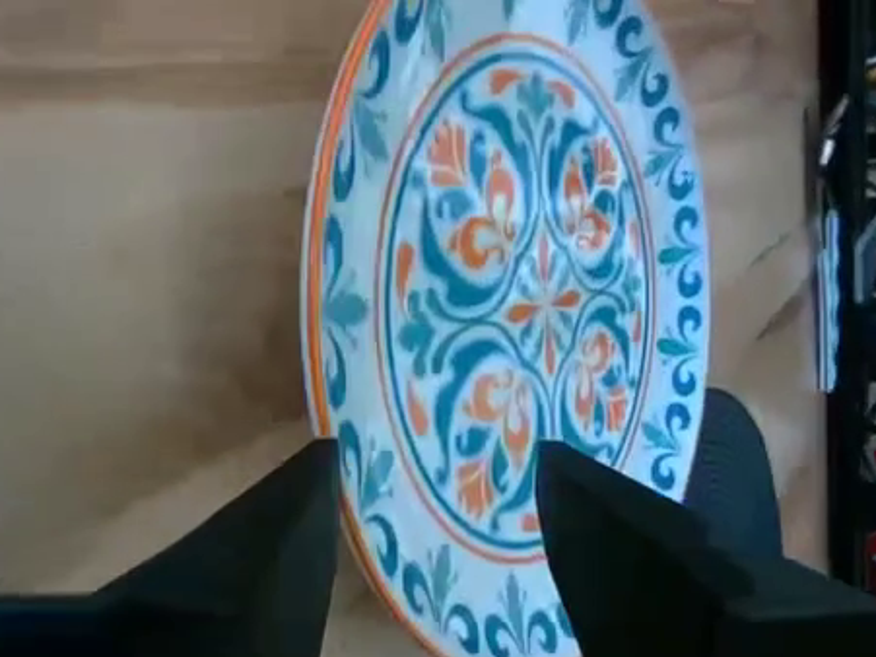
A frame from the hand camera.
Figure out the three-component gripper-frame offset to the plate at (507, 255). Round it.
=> 0.02 metres to the right, 0.02 metres up and 0.08 metres forward from the fingertips.
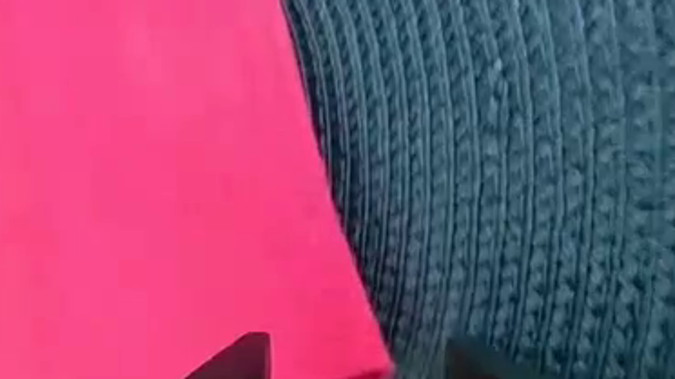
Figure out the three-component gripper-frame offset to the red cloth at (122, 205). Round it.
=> 0.07 metres to the left, 0.01 metres up and 0.08 metres forward from the fingertips.
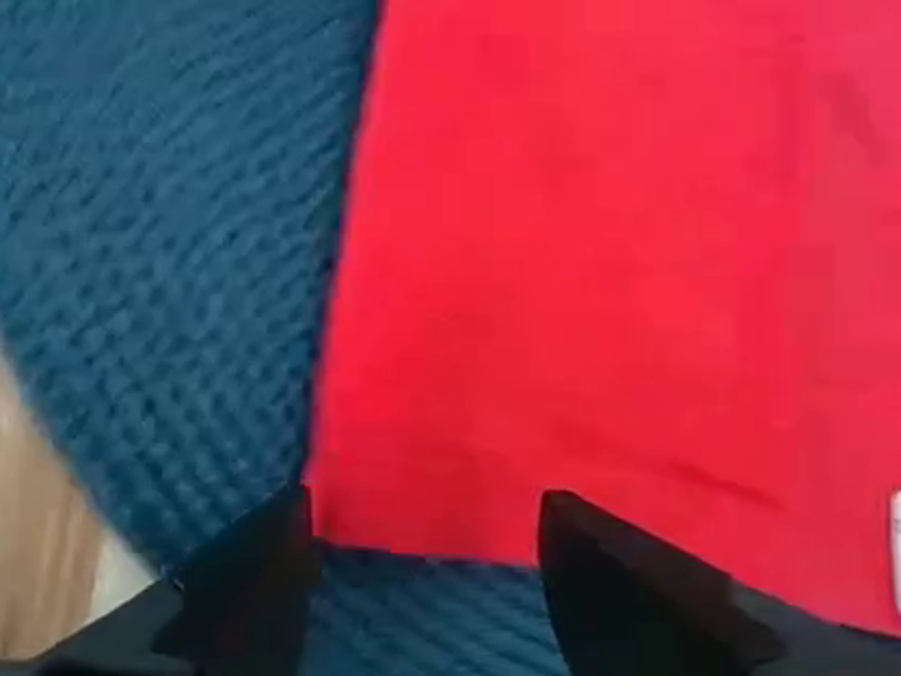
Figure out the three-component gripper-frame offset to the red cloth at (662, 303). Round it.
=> 0.06 metres to the right, 0.02 metres up and 0.06 metres forward from the fingertips.
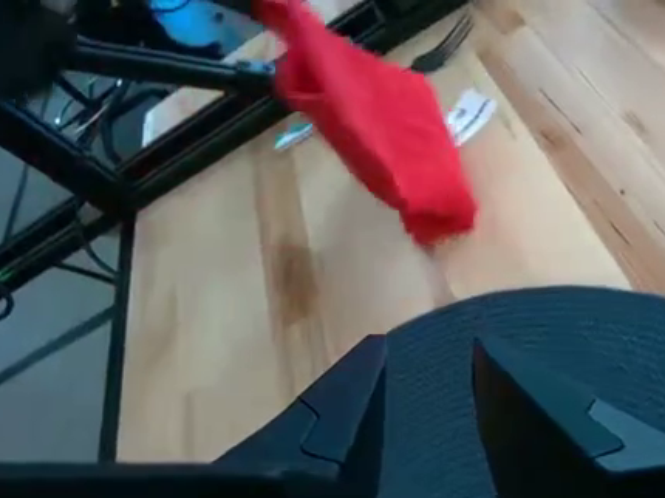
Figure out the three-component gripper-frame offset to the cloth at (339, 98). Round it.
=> 0.03 metres to the left, 0.05 metres up and 0.13 metres forward from the fingertips.
